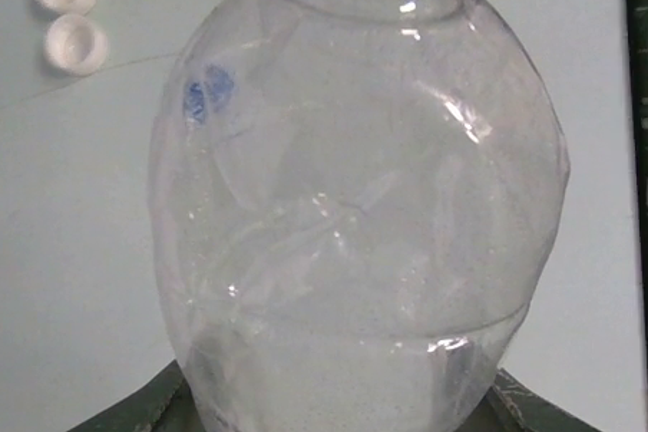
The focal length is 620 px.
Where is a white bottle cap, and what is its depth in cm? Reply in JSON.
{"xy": [75, 43], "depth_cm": 34.9}
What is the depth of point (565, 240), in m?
0.302
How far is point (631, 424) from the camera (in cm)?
29.6
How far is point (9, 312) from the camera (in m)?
0.361
